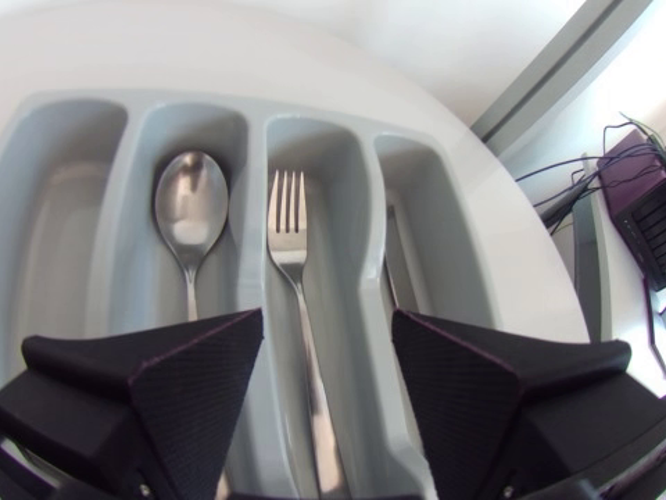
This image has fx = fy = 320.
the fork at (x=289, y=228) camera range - 18.6 cm
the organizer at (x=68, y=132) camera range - 12.2 cm
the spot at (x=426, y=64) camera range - 50.1 cm
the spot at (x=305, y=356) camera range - 16.0 cm
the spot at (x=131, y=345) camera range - 5.9 cm
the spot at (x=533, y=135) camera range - 33.7 cm
